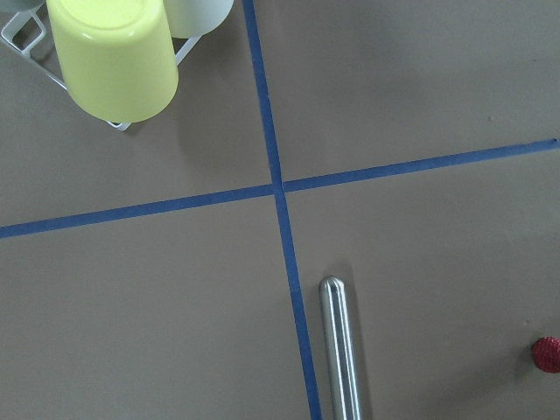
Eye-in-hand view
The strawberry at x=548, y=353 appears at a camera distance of 35.1 cm.
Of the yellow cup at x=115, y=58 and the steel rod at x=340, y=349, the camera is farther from the steel rod.
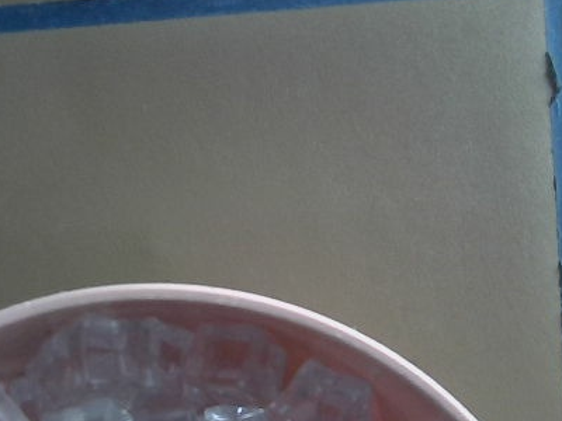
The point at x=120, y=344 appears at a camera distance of 17.9 cm.
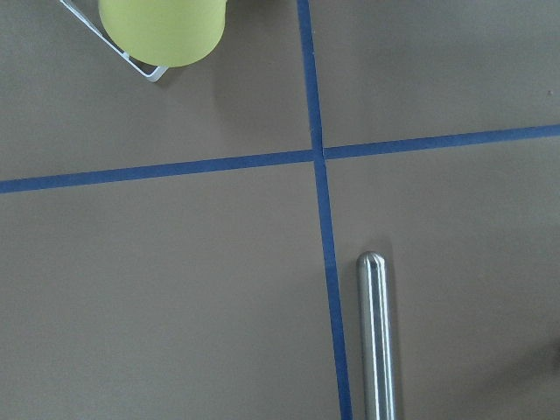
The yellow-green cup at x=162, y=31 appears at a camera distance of 22.3 cm.
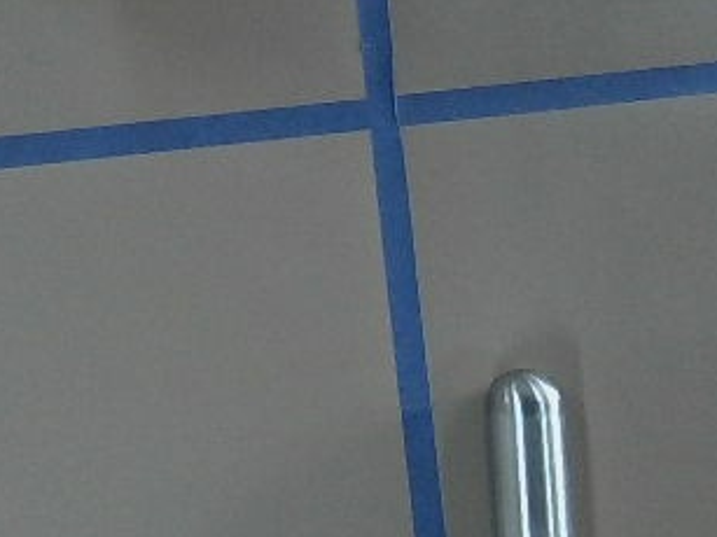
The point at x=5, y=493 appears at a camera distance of 32.5 cm.
